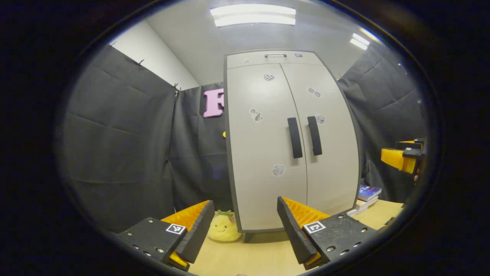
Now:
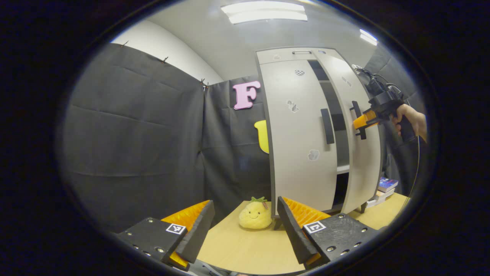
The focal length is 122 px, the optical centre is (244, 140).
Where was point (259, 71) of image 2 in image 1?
[225, 76]
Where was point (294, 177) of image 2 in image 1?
[257, 193]
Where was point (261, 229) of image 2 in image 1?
[231, 242]
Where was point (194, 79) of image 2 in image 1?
[167, 83]
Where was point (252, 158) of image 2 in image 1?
[220, 168]
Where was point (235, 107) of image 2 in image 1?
[204, 115]
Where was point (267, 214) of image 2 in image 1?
[234, 228]
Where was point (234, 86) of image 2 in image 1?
[205, 92]
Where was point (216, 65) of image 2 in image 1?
[194, 70]
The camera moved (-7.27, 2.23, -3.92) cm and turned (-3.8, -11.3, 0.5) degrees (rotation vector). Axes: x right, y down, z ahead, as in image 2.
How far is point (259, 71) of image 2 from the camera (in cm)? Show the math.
Match in image 1: (225, 76)
Lens distortion: too large to triangulate
Depth by eye ~ 54.2 cm
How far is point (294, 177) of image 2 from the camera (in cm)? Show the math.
Match in image 1: (257, 193)
Lens distortion: too large to triangulate
Depth by eye ~ 44.4 cm
